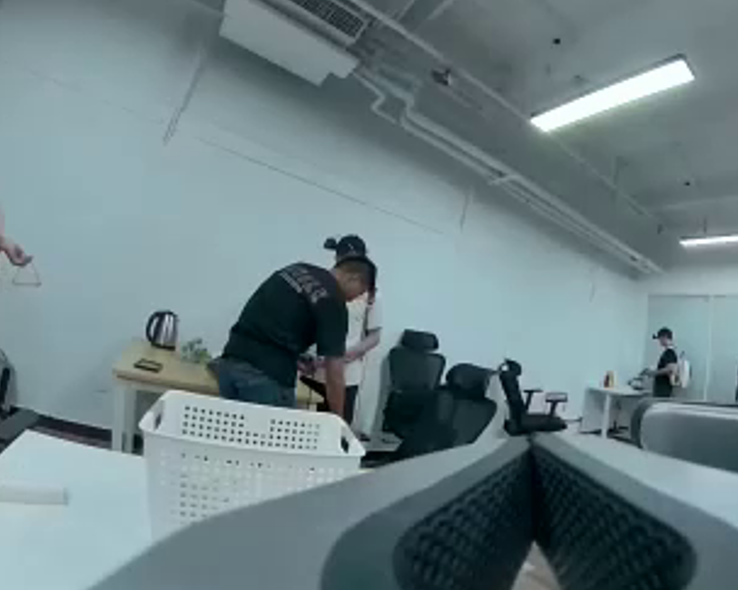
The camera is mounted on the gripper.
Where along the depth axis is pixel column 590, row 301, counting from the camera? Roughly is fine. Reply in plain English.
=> It's 458 cm away.
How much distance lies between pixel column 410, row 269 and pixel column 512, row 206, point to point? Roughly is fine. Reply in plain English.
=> About 156 cm.
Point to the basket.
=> column 252, row 462
